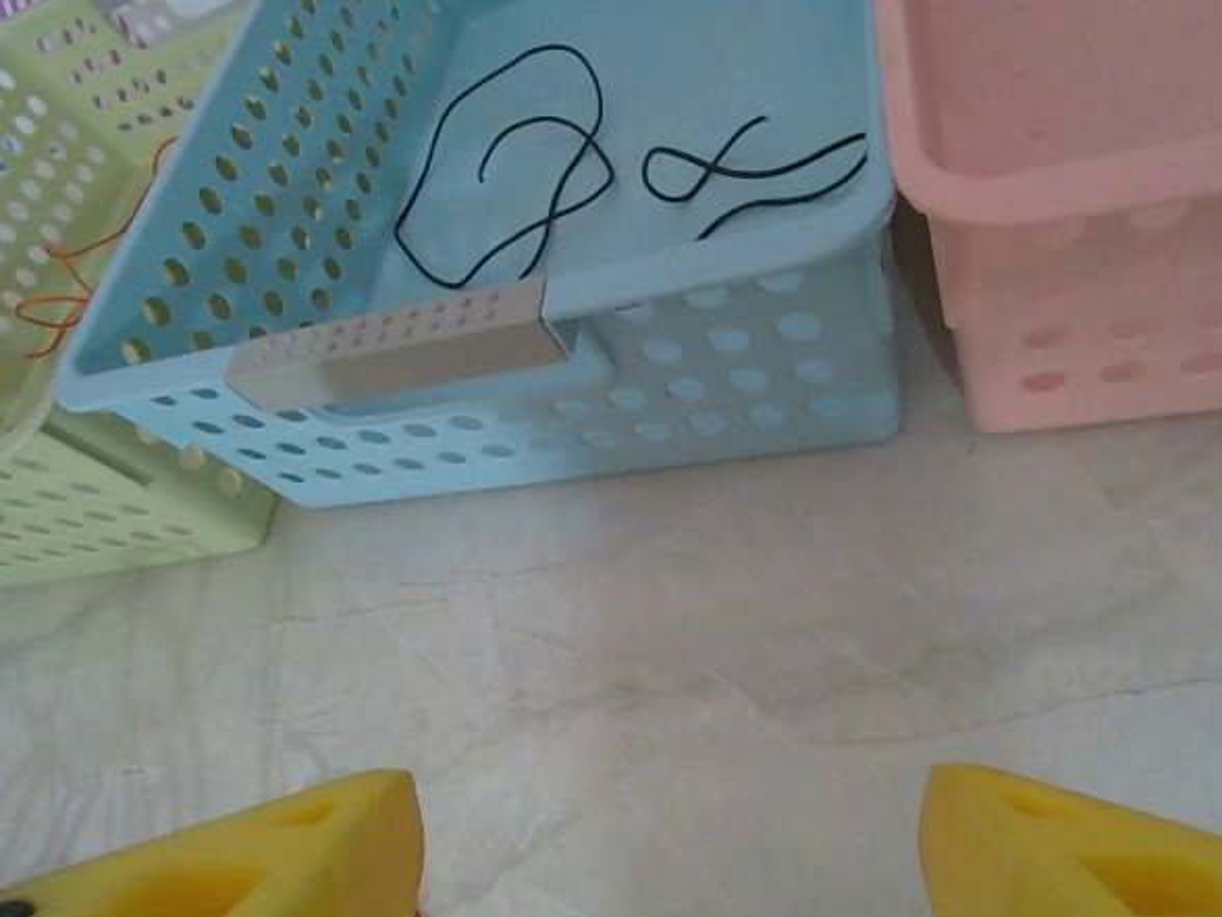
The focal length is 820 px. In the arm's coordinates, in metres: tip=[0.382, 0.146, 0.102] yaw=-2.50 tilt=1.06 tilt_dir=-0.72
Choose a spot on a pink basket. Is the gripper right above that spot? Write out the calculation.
Pink basket: pixel (1114, 165)
Going straight down, the gripper lands at: (821, 898)
Error right in the picture ~ 0.069 m
Error up in the picture ~ 0.082 m
Picture right, in the arm's axes = (cos(yaw), sin(yaw)) = (cos(-2.50), sin(-2.50)) = (-0.801, -0.598)
Picture up, in the arm's axes = (-sin(yaw), cos(yaw)) = (0.598, -0.801)
Move = error right * picture right + error up * picture up = 0.069 * (-0.801, -0.598) + 0.082 * (0.598, -0.801) = (-0.006, -0.107) m
New position = tip + move = (0.382, 0.146) + (-0.006, -0.107) = (0.376, 0.039) m
Length of the move = sqrt((-0.006)**2 + (-0.107)**2) = 0.107 m
Lined up (within 0.02 m)? 0.107 >= 0.02, so no
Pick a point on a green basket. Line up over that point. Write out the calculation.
Green basket: pixel (98, 498)
Going straight down, the gripper lands at: (821, 898)
Error right in the picture ~ -0.191 m
Error up in the picture ~ 0.109 m
Picture right, in the arm's axes = (cos(yaw), sin(yaw)) = (cos(-2.50), sin(-2.50)) = (-0.801, -0.598)
Picture up, in the arm's axes = (-sin(yaw), cos(yaw)) = (0.598, -0.801)
Move = error right * picture right + error up * picture up = -0.191 * (-0.801, -0.598) + 0.109 * (0.598, -0.801) = (0.218, 0.027) m
New position = tip + move = (0.382, 0.146) + (0.218, 0.027) = (0.600, 0.173) m
Length of the move = sqrt(0.218**2 + 0.027**2) = 0.220 m
Lined up before the move (within 0.02 m)? 0.220 >= 0.02, so no
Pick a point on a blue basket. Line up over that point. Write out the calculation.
Blue basket: pixel (736, 344)
Going straight down, the gripper lands at: (821, 898)
Error right in the picture ~ 0.005 m, after correcting for the viewing angle (in raw pixels, the point is left of the landing spot)
Error up in the picture ~ 0.096 m
Picture right, in the arm's axes = (cos(yaw), sin(yaw)) = (cos(-2.50), sin(-2.50)) = (-0.801, -0.598)
Picture up, in the arm's axes = (-sin(yaw), cos(yaw)) = (0.598, -0.801)
Move = error right * picture right + error up * picture up = 0.005 * (-0.801, -0.598) + 0.096 * (0.598, -0.801) = (0.053, -0.080) m
New position = tip + move = (0.382, 0.146) + (0.053, -0.080) = (0.435, 0.066) m
Length of the move = sqrt(0.053**2 + (-0.080)**2) = 0.096 m
Lined up before the move (within 0.02 m)? 0.096 >= 0.02, so no
